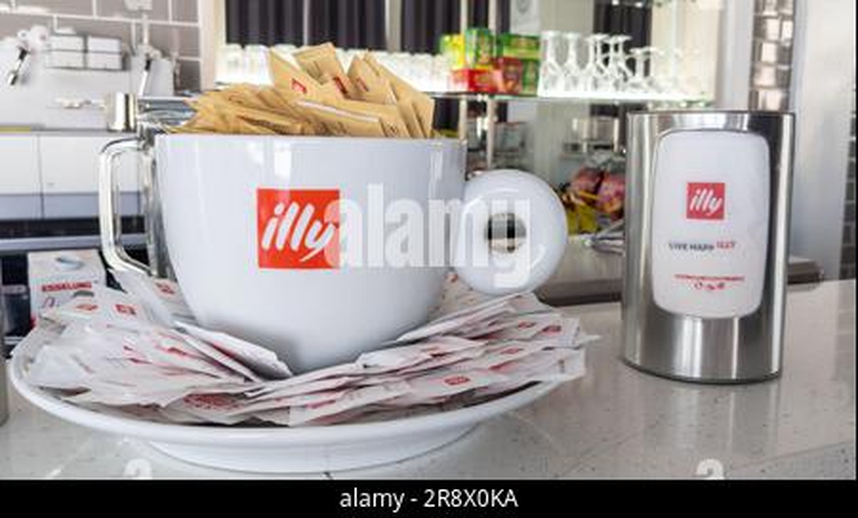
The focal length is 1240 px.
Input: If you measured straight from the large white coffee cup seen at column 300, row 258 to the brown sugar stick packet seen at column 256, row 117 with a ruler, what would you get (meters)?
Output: Straight line: 0.094 meters.
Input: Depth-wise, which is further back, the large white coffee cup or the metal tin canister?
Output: I'd go with the metal tin canister.
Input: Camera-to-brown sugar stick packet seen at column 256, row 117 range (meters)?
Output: Close to 0.751 meters.
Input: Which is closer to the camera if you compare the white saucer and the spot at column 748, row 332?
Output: The white saucer sits closer.
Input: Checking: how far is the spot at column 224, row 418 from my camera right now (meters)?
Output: It's roughly 0.687 meters from the lens.
